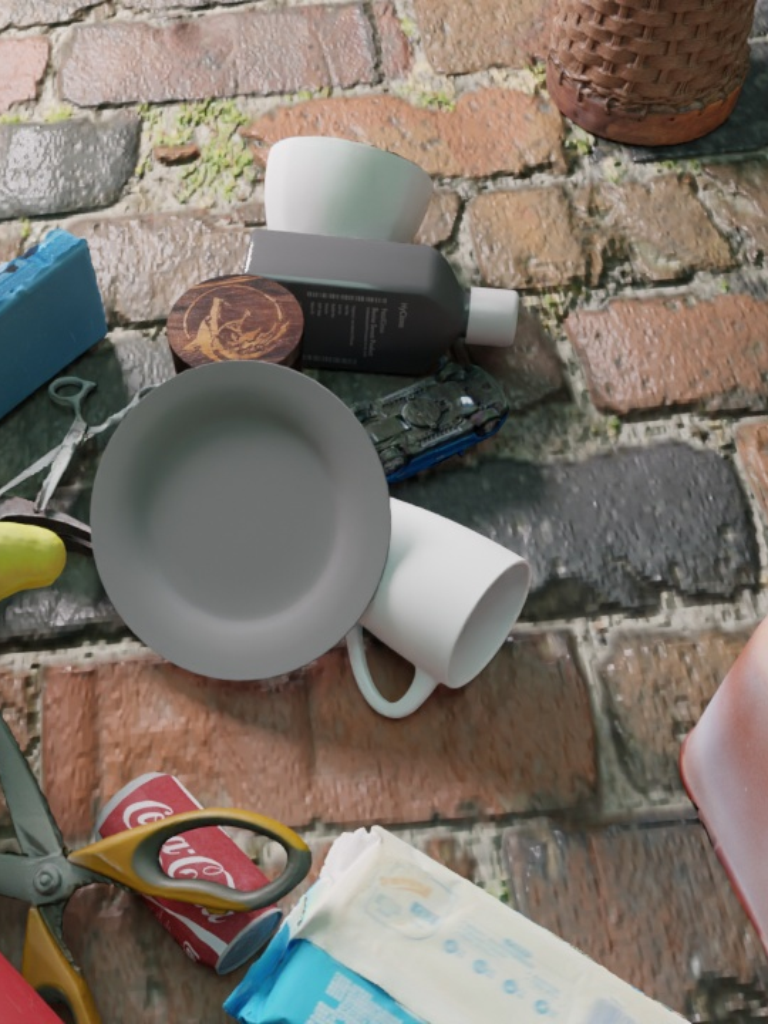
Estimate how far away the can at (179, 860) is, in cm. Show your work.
Endpoints: (120, 788), (258, 953)
True size: about 10.8 cm
Size in the image = sqrt((258 - 120)^2 + (953 - 788)^2) = 215 px
Focal length: about 1310 px
Distance from the camera = focal length * true size / size in the image = 1310 * 10.8 / 215 = 65.8 cm
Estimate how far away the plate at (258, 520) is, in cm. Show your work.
Endpoints: (240, 361), (240, 681)
True size: about 18.0 cm
Size in the image = 681 - 361 = 320 px
Distance from the camera = focal length * true size / size in the image = 1310 * 18.0 / 320 = 73.7 cm
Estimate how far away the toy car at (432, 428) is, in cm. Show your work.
Endpoints: (376, 449), (501, 385)
True size: about 8.7 cm
Size in the image = sqrt((501 - 376)^2 + (449 - 385)^2) = 140 px
Distance from the camera = focal length * true size / size in the image = 1310 * 8.7 / 140 = 81.4 cm
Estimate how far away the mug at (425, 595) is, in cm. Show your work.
Endpoints: (453, 520), (389, 719)
True size: about 11.7 cm
Size in the image = sqrt((453 - 389)^2 + (719 - 520)^2) = 209 px
Distance from the camera = focal length * true size / size in the image = 1310 * 11.7 / 209 = 73.3 cm
